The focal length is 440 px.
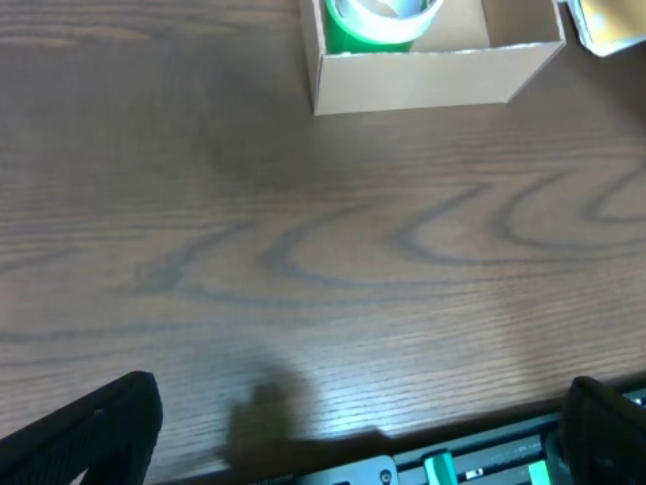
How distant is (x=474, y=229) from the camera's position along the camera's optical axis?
1.283 feet

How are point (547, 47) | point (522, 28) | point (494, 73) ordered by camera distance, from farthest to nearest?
point (522, 28) > point (494, 73) > point (547, 47)

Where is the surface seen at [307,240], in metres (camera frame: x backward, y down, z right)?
(-0.380, -0.002, -0.012)

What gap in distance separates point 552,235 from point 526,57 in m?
0.163

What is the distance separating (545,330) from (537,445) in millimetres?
97

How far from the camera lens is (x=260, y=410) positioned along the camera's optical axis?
1.165ft

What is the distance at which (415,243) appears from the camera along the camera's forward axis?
1.265 feet

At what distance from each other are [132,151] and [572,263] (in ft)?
1.335

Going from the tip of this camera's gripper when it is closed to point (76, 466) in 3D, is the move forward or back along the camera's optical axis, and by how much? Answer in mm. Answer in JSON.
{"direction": "back", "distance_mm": 22}

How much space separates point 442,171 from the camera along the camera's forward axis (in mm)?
398

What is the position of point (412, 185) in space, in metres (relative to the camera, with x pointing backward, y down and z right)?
(-0.394, -0.052, 0.082)

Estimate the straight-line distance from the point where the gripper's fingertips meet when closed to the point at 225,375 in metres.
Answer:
0.286

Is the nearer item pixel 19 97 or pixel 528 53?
pixel 528 53

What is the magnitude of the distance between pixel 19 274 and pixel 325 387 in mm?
258

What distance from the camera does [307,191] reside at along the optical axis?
0.388 metres

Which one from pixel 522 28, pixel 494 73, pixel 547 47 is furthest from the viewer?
pixel 522 28

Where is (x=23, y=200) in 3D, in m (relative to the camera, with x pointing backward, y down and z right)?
(-0.373, -0.034, -0.242)

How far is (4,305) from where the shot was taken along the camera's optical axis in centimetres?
35.8

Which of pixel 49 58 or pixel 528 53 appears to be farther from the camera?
pixel 49 58

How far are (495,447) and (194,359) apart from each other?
0.830 feet

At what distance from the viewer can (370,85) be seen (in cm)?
35.0

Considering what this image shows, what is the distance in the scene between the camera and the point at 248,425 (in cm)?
35.3

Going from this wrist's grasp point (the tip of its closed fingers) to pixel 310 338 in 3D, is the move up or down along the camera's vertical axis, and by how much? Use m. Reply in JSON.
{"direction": "down", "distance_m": 0.046}

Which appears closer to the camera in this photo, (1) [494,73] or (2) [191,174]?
(1) [494,73]

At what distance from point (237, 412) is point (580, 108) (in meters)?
0.430

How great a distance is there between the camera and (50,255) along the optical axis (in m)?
0.367

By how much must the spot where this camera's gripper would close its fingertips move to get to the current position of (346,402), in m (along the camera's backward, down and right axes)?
(-0.265, 0.098, 0.013)
